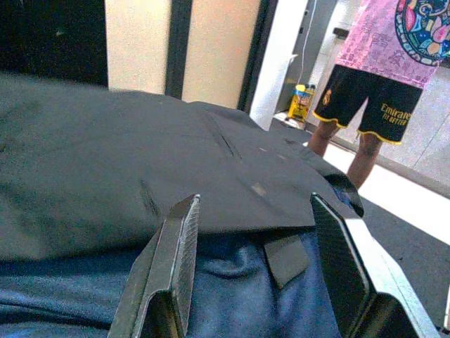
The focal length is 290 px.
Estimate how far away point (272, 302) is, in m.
0.154
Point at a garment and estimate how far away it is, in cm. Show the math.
Position in the image: (392, 98)
Opposite edges: (324, 90), (410, 117)
Size in the image = sqrt((410 - 324)**2 + (117 - 90)**2) = 90 px
Physical size ~ 30.4 cm
Depth = focal length * physical size / size in the image = 290 * 30.4 / 90 = 98.0 cm
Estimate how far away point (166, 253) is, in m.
0.076
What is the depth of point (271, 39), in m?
0.957
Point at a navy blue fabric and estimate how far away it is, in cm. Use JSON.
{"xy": [66, 297], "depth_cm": 12.4}
